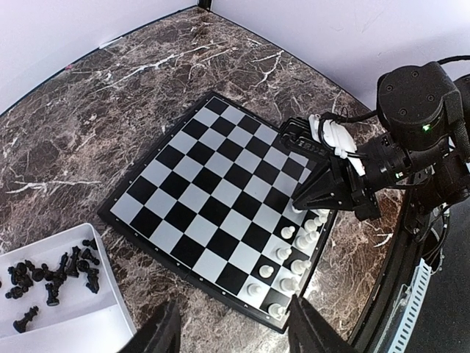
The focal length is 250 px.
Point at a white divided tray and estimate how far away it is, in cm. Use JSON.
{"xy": [89, 323], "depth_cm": 24.0}
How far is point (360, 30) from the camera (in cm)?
47.3
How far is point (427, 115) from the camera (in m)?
0.147
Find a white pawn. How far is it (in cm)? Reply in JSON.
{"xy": [266, 270], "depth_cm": 29.7}
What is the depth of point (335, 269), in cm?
33.3
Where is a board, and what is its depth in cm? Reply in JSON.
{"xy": [204, 204], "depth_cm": 32.8}
